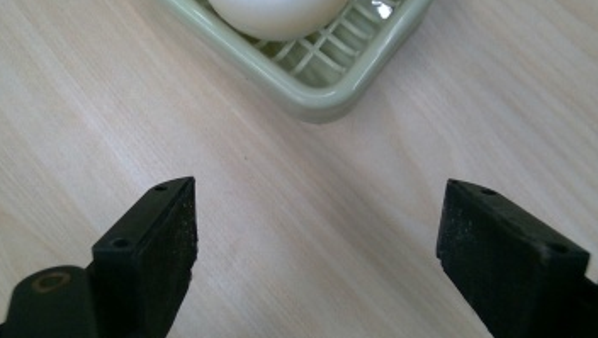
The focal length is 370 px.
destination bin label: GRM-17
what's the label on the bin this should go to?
GRM-17
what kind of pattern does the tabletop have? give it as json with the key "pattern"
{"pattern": "wood grain"}
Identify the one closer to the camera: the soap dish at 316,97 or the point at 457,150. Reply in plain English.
The nearer one is the soap dish at 316,97.
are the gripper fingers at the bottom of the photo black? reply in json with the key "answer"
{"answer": "yes"}
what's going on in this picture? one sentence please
a black two-fingered gripper is over a light wood-look surface, with a pale green slatted basket holding a smooth, rounded white object at the top edge.
